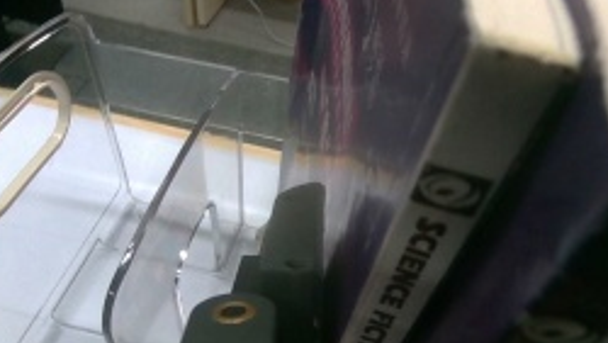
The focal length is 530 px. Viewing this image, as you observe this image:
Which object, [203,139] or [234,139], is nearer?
[203,139]

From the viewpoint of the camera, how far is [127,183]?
1.163ft

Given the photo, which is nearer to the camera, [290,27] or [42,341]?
[42,341]

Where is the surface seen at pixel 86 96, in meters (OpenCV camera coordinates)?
(-0.113, -0.039, 0.280)

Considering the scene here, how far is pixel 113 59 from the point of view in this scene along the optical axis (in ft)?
0.911

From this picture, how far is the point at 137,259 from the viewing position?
190 mm

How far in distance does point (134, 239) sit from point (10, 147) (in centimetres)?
11.1

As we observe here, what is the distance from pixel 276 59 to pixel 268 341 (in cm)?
161.2

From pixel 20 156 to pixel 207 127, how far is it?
0.102 metres

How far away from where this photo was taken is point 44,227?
0.272 m

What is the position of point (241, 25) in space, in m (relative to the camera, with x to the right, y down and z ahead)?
(-0.201, -0.475, 1.751)

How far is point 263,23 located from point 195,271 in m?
1.549

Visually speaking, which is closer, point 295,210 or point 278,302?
point 278,302

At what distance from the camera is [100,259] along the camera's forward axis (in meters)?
0.329

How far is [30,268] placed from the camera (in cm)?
26.5

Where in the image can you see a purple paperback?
(441, 142)

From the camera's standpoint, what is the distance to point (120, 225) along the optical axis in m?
0.346

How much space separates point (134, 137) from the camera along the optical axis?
1.343ft
